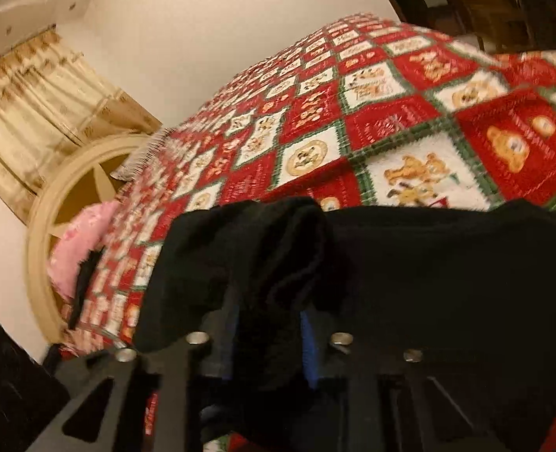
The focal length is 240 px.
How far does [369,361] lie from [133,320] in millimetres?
341

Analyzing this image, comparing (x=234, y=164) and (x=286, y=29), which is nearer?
(x=234, y=164)

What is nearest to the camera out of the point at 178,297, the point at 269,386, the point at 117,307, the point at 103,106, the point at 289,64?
the point at 269,386

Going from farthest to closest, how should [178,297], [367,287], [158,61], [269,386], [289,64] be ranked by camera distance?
[158,61] > [289,64] > [178,297] > [367,287] > [269,386]

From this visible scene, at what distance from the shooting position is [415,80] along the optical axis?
216mm

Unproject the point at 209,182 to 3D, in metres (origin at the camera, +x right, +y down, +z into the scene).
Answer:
(-0.118, -0.076, 0.399)

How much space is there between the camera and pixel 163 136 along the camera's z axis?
1612 millimetres

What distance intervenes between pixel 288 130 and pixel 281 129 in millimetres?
24

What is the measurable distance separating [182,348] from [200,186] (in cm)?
37.9

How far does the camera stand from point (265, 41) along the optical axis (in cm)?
165.3

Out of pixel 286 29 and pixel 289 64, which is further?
pixel 286 29

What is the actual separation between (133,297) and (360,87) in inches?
18.37

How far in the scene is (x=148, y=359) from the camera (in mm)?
64

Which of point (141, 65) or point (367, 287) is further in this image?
point (141, 65)

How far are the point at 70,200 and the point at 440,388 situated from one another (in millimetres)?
1905

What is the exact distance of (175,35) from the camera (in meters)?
1.528

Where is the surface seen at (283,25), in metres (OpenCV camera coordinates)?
(0.074, -1.739, 1.548)

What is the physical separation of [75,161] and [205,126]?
1322mm

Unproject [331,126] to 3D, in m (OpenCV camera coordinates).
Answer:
(0.064, -0.117, 0.260)

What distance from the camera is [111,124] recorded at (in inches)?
62.98

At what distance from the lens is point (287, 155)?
0.924 ft

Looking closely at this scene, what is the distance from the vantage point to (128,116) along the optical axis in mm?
1728

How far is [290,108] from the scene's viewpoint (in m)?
0.378
